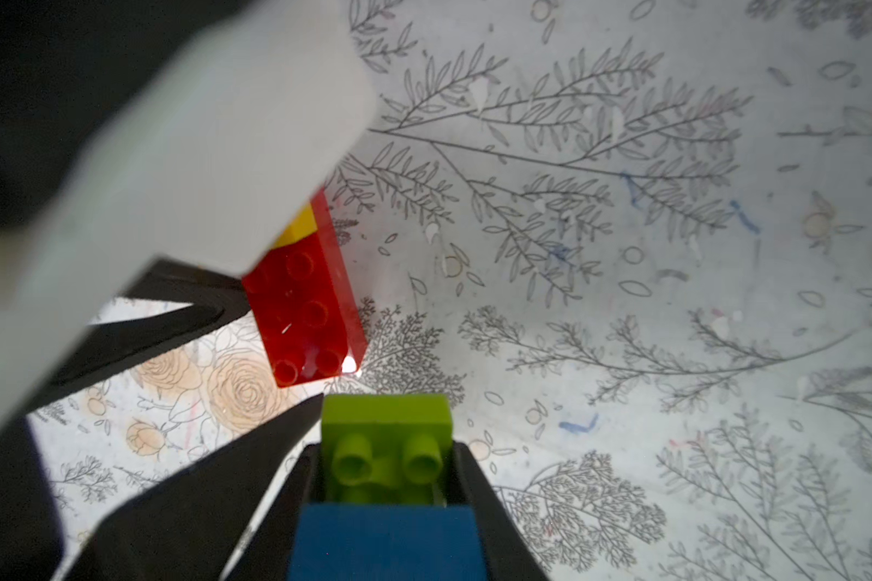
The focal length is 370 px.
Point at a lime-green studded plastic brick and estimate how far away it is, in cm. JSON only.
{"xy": [384, 434], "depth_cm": 8.7}
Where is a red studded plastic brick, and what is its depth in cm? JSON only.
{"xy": [297, 286], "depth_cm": 11.6}
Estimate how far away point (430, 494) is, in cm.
8.8
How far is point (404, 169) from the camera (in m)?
0.132
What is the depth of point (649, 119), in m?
0.119
